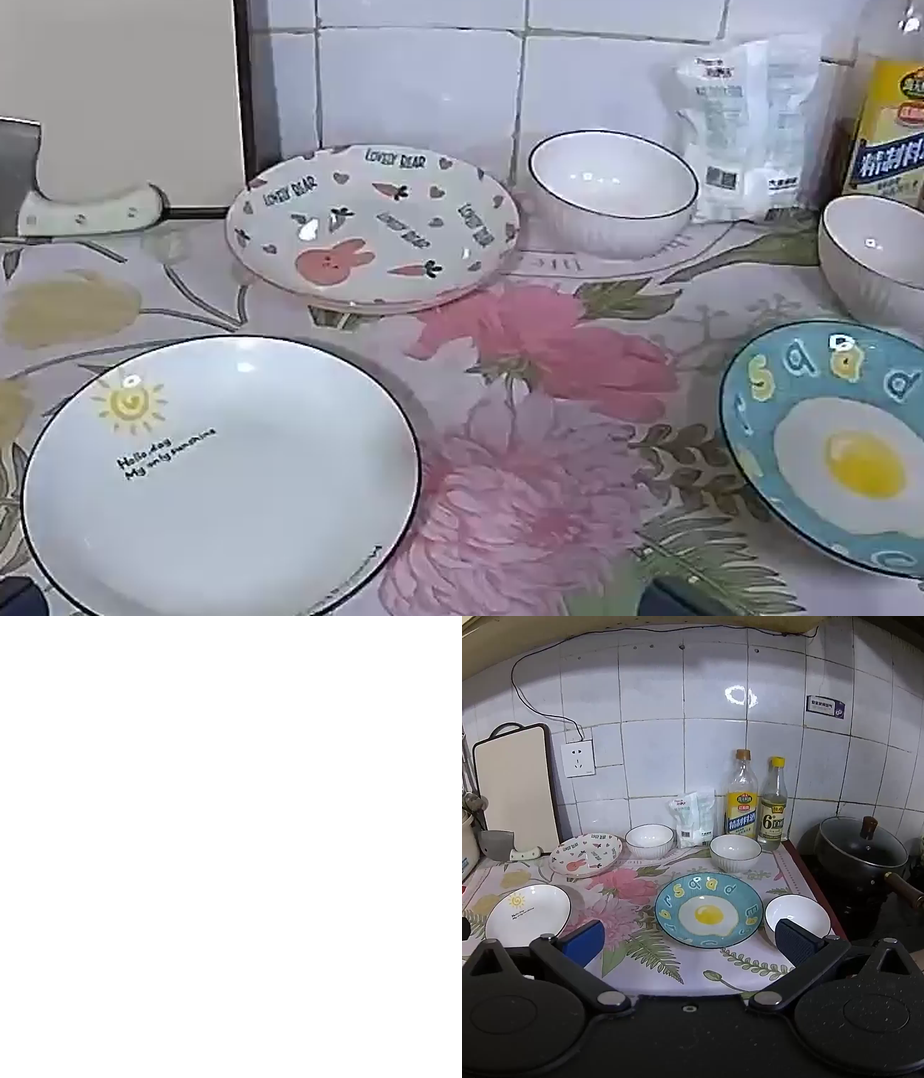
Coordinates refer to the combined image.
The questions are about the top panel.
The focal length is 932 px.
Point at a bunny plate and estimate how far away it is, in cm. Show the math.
Position in the image: (373, 226)
Edge pixels: (225, 222), (519, 234)
Size in the image = √((519 - 225)² + (234 - 222)²) = 294 px
True size ≈ 20.1 cm
Distance from the camera = focal length · true size / size in the image = 932 · 20.1 / 294 = 63.7 cm
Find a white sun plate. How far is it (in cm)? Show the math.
Position in the image: (220, 486)
Edge pixels: (25, 533), (417, 446)
Size in the image = √((417 - 25)² + (533 - 446)²) = 402 px
True size ≈ 20.5 cm
Distance from the camera = focal length · true size / size in the image = 932 · 20.5 / 402 = 47.5 cm
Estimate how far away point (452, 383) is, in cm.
54.5
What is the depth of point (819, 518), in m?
0.45
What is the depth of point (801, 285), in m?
0.61
